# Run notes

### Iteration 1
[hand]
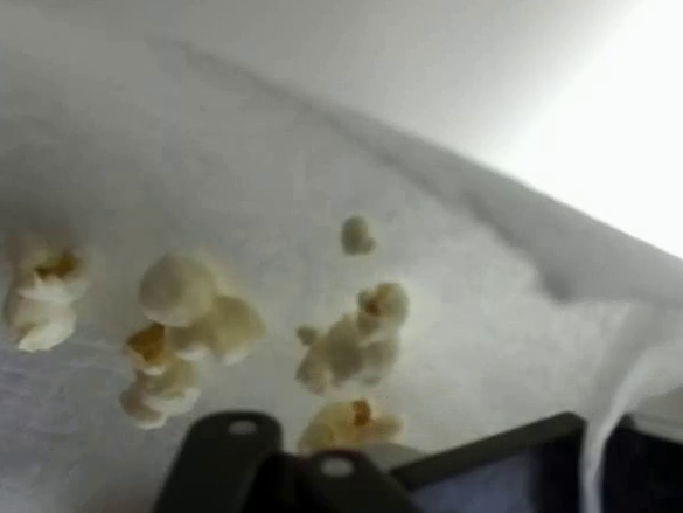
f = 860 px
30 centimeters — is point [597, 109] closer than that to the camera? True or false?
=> True
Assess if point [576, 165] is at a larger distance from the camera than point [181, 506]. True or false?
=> True
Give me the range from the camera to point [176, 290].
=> 18.1 centimeters
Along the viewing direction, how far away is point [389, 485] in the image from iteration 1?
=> 11.4 centimeters

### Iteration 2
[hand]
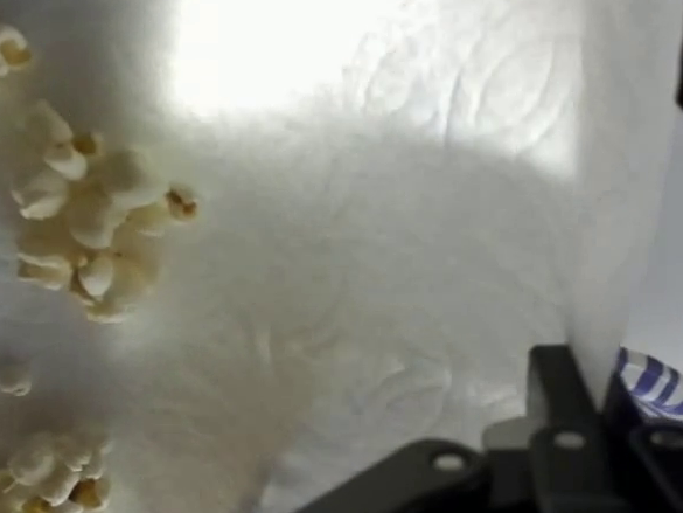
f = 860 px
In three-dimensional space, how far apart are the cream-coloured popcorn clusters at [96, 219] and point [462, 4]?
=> 9.7 centimeters
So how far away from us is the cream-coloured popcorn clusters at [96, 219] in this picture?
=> 20.6 centimeters

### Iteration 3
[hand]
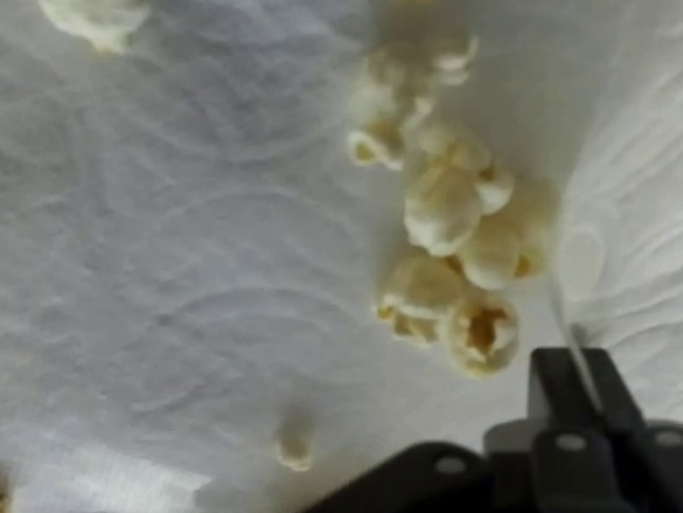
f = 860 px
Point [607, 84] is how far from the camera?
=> 16.4 centimeters
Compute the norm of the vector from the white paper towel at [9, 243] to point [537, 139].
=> 9.8 centimeters
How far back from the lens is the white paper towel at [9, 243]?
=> 15.2 centimeters
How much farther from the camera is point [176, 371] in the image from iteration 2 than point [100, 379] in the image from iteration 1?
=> 4.0 centimeters

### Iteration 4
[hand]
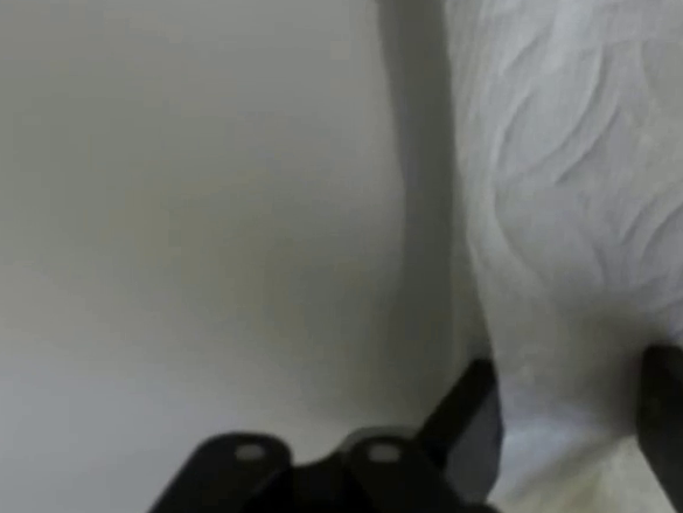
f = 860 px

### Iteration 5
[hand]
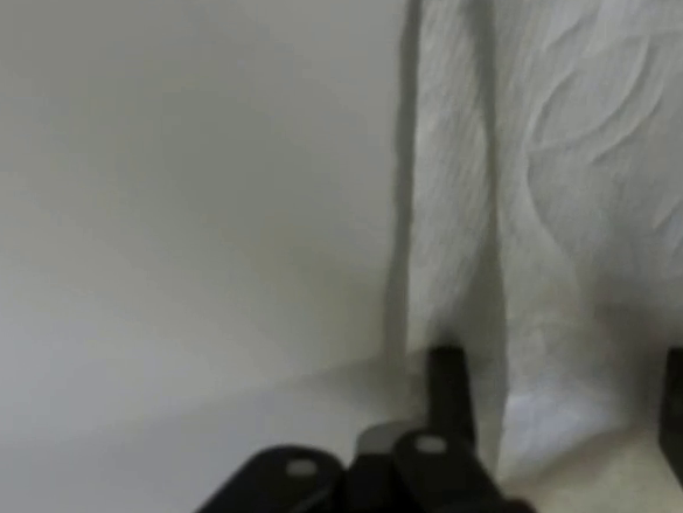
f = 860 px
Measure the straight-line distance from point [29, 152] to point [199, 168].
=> 2.9 centimeters
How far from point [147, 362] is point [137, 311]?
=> 1.1 centimeters
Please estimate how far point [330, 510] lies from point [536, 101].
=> 8.0 centimeters
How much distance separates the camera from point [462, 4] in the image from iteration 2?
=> 18.8 centimeters

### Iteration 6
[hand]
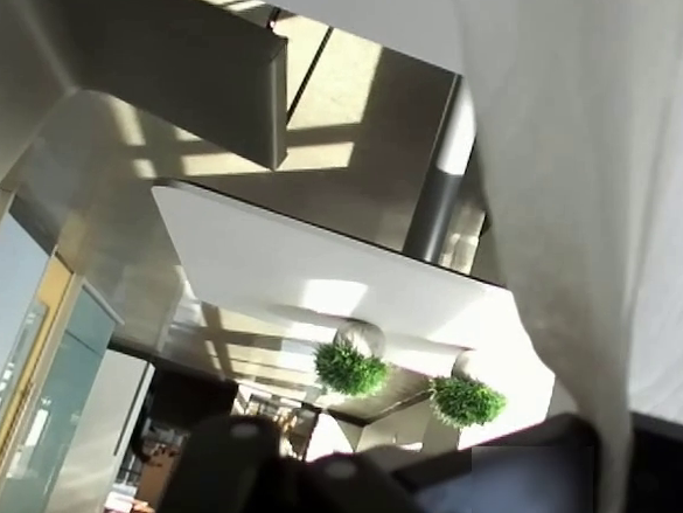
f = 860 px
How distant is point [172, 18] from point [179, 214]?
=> 32.4 centimeters
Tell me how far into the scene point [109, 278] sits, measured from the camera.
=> 557.7 centimeters
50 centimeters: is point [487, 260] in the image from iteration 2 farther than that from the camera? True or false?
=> False
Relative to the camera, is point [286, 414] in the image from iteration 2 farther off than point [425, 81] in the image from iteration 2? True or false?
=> True
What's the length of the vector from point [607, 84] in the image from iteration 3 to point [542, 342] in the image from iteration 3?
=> 5.5 centimeters
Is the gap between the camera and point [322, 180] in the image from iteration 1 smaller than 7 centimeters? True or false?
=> False
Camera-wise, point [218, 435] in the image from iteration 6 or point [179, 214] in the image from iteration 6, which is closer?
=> Point [218, 435] in the image from iteration 6
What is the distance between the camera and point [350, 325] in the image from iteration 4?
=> 15.3 centimeters
